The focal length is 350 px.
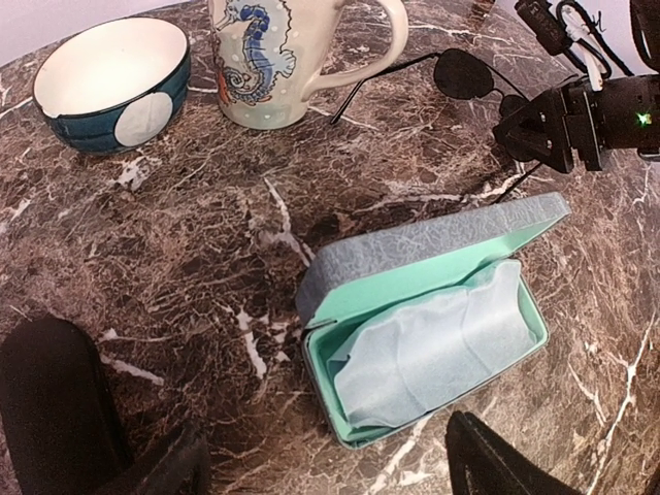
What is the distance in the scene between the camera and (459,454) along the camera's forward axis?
0.083 meters

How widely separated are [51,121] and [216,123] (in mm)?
123

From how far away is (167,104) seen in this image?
7.65 inches

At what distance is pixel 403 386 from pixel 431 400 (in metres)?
0.018

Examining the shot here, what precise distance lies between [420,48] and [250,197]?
0.291 meters

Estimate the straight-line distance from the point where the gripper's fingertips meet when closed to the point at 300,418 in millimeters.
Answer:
91

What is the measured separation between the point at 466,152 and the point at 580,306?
0.557 ft

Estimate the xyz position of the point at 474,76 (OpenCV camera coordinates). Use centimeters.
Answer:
(14.1, -15.8, 27.9)

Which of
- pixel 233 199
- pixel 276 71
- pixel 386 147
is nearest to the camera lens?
pixel 276 71

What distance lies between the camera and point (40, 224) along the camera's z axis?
0.188m

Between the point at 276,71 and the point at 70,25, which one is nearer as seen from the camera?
the point at 276,71

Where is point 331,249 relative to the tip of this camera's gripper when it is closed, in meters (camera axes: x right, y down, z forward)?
(0.001, -0.054, 0.033)

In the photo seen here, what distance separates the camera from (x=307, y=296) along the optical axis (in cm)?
14.7

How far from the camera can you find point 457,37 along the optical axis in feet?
1.317

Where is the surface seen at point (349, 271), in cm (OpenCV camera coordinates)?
(1.0, 0.8, 12.1)

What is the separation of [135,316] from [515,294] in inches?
9.43

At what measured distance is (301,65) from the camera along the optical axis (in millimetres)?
204

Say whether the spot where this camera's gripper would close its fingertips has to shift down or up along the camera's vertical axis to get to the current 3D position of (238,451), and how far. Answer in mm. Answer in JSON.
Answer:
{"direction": "down", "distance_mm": 51}

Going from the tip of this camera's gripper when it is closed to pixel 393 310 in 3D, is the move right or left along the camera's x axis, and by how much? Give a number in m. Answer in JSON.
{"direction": "right", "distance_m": 0.035}

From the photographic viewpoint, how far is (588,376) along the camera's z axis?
0.216 metres

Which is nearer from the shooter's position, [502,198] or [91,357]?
[91,357]

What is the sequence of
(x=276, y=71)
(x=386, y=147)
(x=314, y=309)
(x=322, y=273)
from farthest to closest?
1. (x=386, y=147)
2. (x=276, y=71)
3. (x=314, y=309)
4. (x=322, y=273)

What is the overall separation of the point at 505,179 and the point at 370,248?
227 millimetres

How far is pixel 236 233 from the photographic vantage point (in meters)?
0.214

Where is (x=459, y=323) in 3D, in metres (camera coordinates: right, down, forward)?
(0.084, 0.045, 0.201)

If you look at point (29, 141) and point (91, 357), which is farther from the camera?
point (29, 141)

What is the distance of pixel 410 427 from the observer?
0.597 feet
